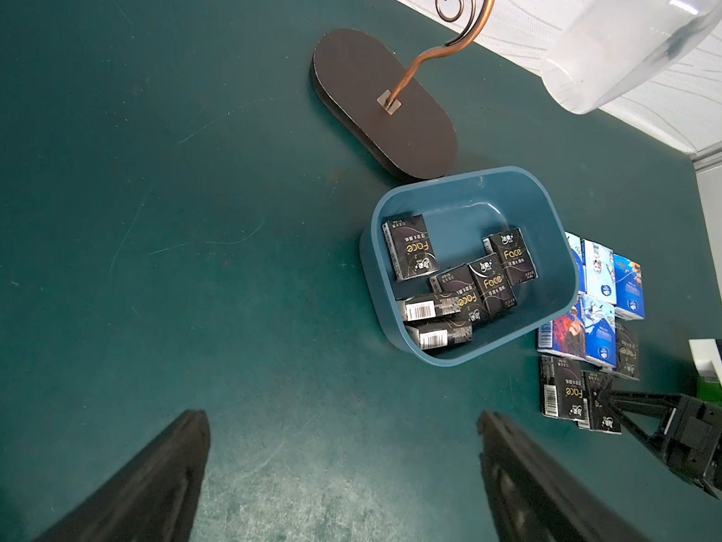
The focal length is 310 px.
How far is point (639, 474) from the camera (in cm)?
38.4
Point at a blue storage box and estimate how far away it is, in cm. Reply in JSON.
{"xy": [480, 203], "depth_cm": 40.0}
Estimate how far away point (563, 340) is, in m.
0.370
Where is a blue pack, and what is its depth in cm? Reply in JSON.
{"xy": [629, 277], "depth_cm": 42.7}
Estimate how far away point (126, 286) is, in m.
0.267
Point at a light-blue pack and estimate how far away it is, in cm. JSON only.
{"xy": [598, 256], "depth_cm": 41.5}
